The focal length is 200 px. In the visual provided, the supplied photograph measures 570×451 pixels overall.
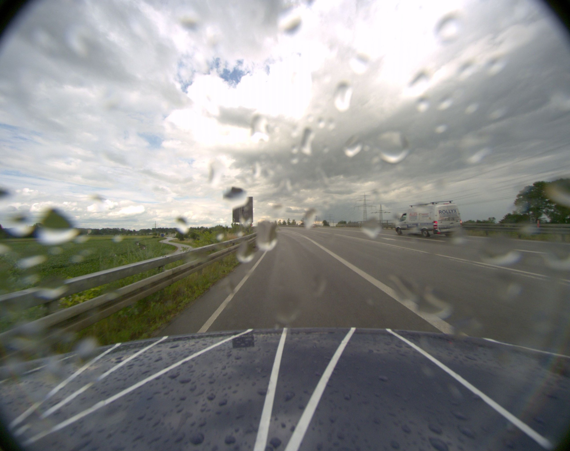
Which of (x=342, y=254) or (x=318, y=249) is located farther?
(x=318, y=249)

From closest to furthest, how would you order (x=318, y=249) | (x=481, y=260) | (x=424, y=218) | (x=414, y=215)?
(x=481, y=260) < (x=318, y=249) < (x=424, y=218) < (x=414, y=215)

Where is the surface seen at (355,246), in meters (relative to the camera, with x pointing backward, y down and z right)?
(-13.52, 1.26, 4.65)

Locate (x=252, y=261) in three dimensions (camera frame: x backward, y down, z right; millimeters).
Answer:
(-9638, 1611, -1611)

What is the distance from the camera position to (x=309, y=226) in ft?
216

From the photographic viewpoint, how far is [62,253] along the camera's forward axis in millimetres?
57161

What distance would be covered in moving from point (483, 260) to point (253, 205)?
1627 centimetres

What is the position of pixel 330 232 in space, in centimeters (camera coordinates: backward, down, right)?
(-3050, 74, 670)

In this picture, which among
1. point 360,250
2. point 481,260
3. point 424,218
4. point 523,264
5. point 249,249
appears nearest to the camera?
point 523,264

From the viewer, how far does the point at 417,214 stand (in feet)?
56.0

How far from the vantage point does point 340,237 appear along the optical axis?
21.3m

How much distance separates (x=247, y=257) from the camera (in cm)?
1046

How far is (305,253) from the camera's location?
11.3 metres

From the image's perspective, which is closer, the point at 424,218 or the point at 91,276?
the point at 424,218

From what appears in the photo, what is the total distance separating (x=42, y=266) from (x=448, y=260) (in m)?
55.7

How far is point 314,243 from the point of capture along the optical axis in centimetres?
1659

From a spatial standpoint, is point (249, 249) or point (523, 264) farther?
point (249, 249)

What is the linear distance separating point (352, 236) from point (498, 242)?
1089 cm

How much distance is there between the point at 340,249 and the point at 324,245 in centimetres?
249

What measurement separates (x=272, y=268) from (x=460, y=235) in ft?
42.2

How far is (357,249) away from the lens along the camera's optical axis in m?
12.1

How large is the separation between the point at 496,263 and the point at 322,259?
20.1 feet

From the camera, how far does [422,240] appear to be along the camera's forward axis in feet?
49.0
